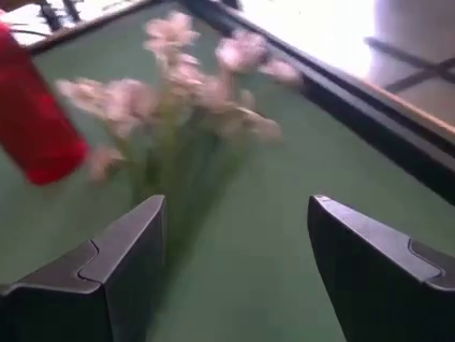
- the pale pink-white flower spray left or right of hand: left
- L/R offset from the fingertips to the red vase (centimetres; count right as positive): -13.6
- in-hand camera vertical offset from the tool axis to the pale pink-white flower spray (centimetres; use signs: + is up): +1.9
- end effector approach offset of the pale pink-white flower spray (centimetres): 13.4
